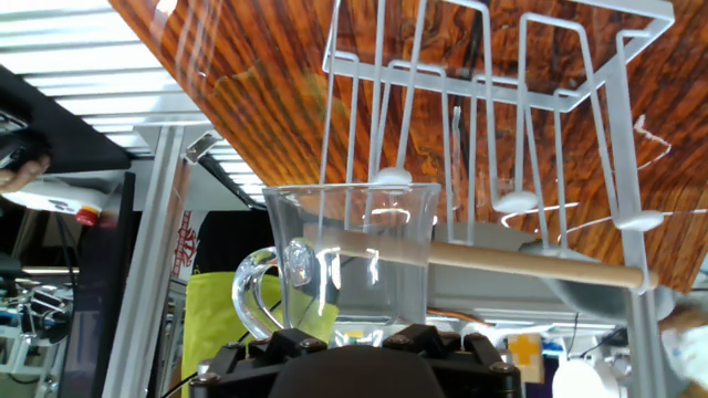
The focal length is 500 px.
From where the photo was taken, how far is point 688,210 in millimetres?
642

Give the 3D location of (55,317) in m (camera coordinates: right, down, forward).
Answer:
(-1.550, 0.573, 2.566)

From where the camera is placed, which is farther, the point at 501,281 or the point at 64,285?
the point at 64,285

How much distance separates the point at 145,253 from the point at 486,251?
0.38 metres

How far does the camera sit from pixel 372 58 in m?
0.43

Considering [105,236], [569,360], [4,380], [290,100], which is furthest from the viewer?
[4,380]

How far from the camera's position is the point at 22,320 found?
8.347 feet

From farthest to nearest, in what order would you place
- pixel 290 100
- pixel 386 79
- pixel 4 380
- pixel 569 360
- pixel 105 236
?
pixel 4 380
pixel 569 360
pixel 105 236
pixel 290 100
pixel 386 79

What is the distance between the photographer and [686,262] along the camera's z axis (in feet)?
2.11

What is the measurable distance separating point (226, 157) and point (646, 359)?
2.003 feet

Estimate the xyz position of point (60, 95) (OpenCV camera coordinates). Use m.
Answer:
(-0.319, -0.118, 0.535)

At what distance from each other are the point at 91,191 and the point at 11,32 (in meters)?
0.36

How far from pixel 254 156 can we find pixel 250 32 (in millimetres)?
250

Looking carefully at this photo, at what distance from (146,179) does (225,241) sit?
2.415 feet

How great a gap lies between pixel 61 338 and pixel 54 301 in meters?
0.21

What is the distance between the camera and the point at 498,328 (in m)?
2.04

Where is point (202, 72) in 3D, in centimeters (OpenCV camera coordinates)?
(-14.7, -12.6, 47.4)

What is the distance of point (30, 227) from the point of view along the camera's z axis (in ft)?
8.11

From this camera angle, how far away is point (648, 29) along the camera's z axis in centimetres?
36.7

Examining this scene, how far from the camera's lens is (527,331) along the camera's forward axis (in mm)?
2065

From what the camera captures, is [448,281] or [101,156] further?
[448,281]

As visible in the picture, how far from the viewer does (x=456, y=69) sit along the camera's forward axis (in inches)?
17.37

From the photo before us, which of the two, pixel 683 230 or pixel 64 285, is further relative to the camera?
pixel 64 285
